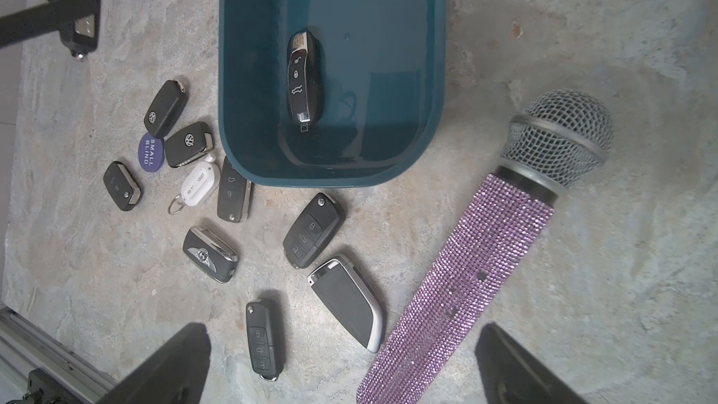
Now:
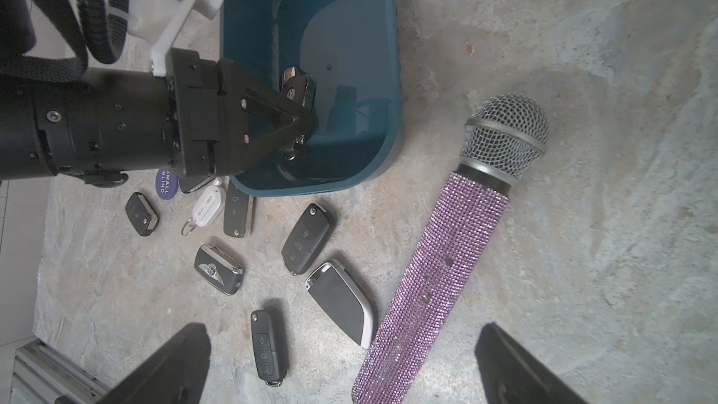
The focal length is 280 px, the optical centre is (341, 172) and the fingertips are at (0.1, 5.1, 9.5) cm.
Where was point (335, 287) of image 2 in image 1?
[342, 286]
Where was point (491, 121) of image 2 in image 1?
[549, 121]
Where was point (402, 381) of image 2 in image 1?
[415, 393]
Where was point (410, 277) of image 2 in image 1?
[433, 286]
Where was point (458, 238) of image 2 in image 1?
[493, 251]
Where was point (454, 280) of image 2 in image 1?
[484, 295]
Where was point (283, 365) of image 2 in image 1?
[279, 360]
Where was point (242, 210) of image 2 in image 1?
[238, 192]
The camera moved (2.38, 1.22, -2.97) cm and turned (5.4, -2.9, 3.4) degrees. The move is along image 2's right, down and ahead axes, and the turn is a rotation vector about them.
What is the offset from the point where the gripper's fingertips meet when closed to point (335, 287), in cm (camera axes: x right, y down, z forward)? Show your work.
In image 1: (342, 286)
Lens distortion: small
With the camera's turn undone = (342, 286) rotated by (-5.4, 2.9, -3.4) degrees = (364, 318)
Disparity in y = 318 − 287 = 31 px
Pixels from centre = 318 − 172 = 146 px
Depth = (focal length × move down − pixels from centre × move ahead) / disparity = (280 × 1.22 − 146 × (-2.97)) / 31 = (341.6 − (-433.62)) / 31 = 775.22 / 31 = 25.0 cm
Right of the camera ≈ -0.5 cm
Down from the camera ≈ 9.6 cm
From the fingertips = (right, down, depth) − fingertips = (-0.5, 9.6, 25.0) − (0.1, 5.1, 9.5) = (-0.6, 4.5, 15.5) cm
Would closing now pinch that exact spot? no
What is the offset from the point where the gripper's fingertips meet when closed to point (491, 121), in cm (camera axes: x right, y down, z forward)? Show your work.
In image 1: (549, 121)
Lens distortion: small
With the camera's turn undone = (549, 121) rotated by (-5.4, 2.9, -3.4) degrees = (566, 133)
Disparity in x = 566 − 491 = 75 px
Pixels from centre = 566 − 341 = 225 px
Depth = (focal length × move right − pixels from centre × move ahead) / disparity = (280 × 2.38 − 225 × (-2.97)) / 75 = (666.4 − (-668.25)) / 75 = 1334.65 / 75 = 17.8 cm
Right of the camera ≈ 9.6 cm
Down from the camera ≈ -3.0 cm
From the fingertips = (right, down, depth) − fingertips = (9.6, -3.0, 17.8) − (0.1, 5.1, 9.5) = (9.5, -8.1, 8.3) cm
Would closing now pinch that exact spot? no
